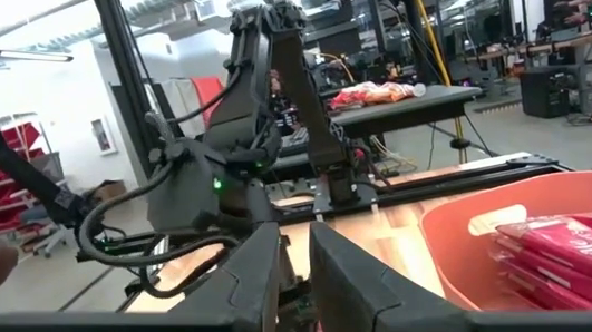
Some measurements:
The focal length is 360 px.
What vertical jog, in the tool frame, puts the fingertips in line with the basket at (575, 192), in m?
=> down: 0.078 meters
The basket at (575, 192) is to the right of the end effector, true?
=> yes
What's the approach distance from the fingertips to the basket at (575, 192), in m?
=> 0.211 meters
